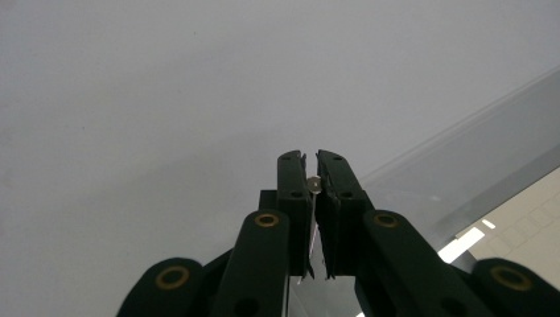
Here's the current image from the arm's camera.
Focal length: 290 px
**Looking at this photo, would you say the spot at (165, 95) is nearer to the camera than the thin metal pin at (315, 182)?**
No

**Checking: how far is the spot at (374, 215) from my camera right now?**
Roughly 7.4cm

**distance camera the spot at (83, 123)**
Roughly 15.7cm

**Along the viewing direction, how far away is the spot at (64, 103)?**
Roughly 16.1cm

